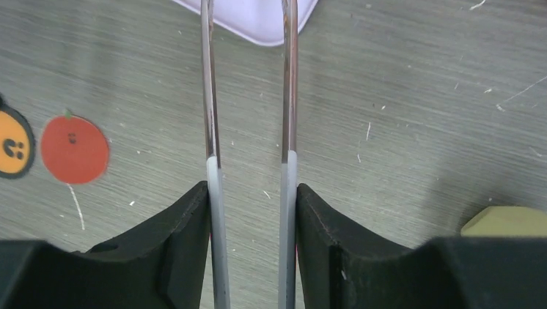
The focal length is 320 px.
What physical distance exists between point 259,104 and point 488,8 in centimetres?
21.0

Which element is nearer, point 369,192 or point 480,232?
point 480,232

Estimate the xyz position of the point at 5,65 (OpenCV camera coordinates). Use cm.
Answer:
(-30.4, -10.1, 34.0)

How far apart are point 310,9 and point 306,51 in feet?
0.119

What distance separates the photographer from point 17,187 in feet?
1.180

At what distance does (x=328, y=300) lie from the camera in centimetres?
7.3

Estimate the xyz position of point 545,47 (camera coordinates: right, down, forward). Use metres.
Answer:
(0.223, -0.088, 0.268)

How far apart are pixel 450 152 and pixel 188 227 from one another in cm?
27.0

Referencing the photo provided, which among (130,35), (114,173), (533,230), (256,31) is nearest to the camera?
(533,230)

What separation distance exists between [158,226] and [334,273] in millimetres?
51

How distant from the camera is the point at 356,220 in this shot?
31.0cm

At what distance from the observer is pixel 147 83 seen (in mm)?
320

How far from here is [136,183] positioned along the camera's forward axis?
337 mm

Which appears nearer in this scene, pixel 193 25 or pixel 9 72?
pixel 193 25

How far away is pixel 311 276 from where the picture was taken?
0.095 m

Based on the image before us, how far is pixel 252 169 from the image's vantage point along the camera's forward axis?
317 millimetres

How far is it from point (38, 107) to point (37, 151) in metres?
0.051

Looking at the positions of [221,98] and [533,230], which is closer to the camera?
[533,230]

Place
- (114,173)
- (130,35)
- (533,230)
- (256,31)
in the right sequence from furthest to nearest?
1. (114,173)
2. (130,35)
3. (256,31)
4. (533,230)

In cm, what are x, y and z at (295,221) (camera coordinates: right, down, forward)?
(0.9, 2.6, 12.6)

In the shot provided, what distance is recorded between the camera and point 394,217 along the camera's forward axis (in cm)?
30.5

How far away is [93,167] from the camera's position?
34.1cm

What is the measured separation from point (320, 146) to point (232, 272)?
0.163 metres
